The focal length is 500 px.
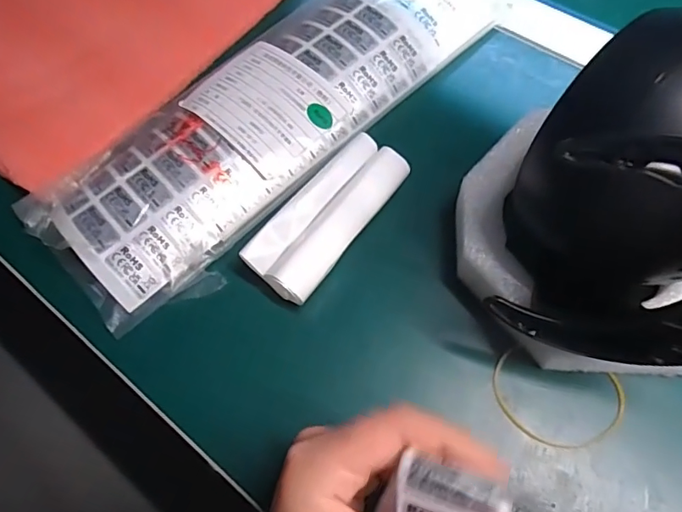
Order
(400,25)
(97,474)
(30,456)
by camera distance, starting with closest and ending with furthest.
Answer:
(400,25) < (30,456) < (97,474)

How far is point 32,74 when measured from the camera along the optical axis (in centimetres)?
36.3

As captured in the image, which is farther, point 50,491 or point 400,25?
point 50,491

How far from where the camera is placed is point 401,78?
0.345 meters

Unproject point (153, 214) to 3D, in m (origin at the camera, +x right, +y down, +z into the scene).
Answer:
(-0.111, -0.025, 0.297)

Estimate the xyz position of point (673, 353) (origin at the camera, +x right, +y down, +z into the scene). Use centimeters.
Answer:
(13.8, 4.1, 20.9)

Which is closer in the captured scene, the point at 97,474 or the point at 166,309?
the point at 166,309

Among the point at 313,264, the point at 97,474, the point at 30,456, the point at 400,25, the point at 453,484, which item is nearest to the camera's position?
the point at 453,484

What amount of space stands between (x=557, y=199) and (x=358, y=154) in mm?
124

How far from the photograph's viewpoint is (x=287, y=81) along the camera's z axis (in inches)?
12.83

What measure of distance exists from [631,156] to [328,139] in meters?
0.198

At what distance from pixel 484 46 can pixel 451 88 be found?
0.048m

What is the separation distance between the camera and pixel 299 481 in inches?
7.29

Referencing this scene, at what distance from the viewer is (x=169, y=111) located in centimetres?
33.7

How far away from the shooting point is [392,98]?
0.344 meters

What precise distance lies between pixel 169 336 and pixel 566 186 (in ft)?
0.734

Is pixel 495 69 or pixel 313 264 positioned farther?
pixel 495 69

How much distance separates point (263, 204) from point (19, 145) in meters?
0.178

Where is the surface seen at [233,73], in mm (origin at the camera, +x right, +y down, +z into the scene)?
(-72, -123, 338)

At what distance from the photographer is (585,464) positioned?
25.1 centimetres

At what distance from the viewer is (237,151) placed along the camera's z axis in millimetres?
311

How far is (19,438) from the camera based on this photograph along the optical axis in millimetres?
769

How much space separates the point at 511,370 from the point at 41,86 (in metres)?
0.369
